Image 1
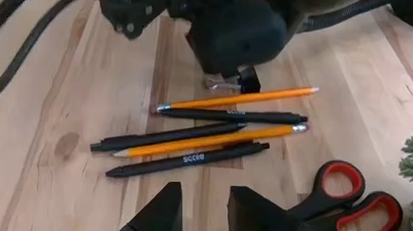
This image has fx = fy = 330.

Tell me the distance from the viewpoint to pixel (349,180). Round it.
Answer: The camera is 30cm from pixel (349,180).
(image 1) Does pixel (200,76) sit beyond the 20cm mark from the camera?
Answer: Yes
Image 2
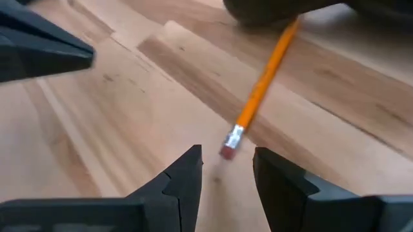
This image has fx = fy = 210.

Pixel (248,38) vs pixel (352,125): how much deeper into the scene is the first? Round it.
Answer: Pixel (248,38) sits 5cm further back.
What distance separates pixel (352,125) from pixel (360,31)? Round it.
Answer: About 8cm apart.
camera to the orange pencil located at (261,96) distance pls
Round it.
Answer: Roughly 14cm from the viewpoint.
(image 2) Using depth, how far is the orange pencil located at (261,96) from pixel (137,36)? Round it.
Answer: About 14cm apart.
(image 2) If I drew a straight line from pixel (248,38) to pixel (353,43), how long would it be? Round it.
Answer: About 7cm.
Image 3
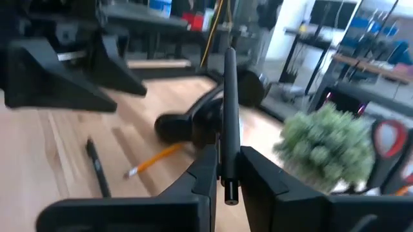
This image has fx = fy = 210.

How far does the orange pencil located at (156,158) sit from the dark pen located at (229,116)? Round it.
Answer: 27cm or so.
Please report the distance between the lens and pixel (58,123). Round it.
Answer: I'd estimate 39cm.
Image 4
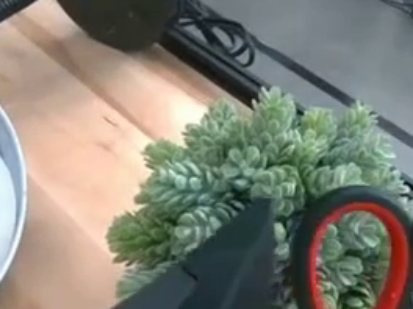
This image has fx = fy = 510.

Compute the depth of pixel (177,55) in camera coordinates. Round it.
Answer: Close to 50cm.
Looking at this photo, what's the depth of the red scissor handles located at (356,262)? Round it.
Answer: I'd say 19cm.
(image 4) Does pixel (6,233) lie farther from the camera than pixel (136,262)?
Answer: Yes
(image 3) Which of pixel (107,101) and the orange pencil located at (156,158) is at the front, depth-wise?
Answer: Pixel (107,101) is nearer the lens.
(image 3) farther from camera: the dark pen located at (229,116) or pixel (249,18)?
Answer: Pixel (249,18).
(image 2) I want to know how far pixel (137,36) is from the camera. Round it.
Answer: Depth: 20cm.
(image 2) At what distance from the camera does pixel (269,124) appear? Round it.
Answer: Looks like 13cm.
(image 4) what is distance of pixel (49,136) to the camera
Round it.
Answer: I'd estimate 40cm.
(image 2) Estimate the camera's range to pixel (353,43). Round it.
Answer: 15cm, roughly.
